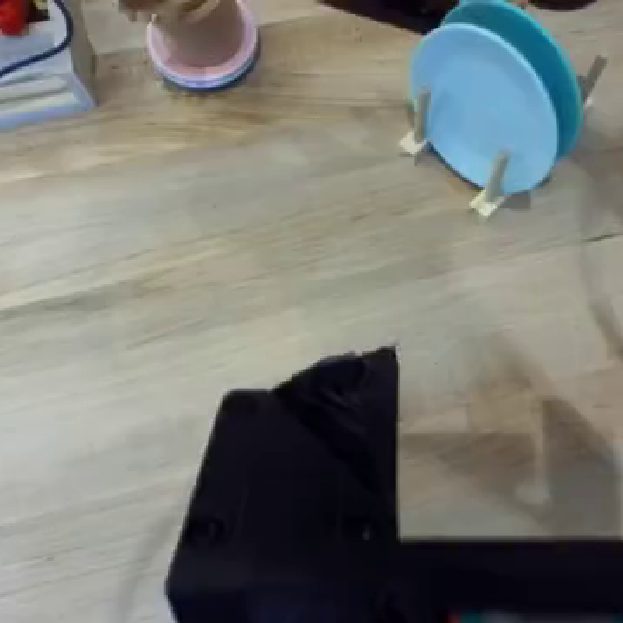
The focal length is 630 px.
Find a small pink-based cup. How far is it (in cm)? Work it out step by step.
Position in the image: (205, 44)
Opposite edges: (155, 68), (254, 27)
Apparent size = √((254 − 155)² + (68 − 27)²) = 107 px
Actual size ≈ 7.8 cm
Depth = focal length × actual size / apparent size = 630 × 7.8 / 107 = 45.9 cm
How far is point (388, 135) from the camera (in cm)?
46.4
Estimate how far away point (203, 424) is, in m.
0.402
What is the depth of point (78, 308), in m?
0.418
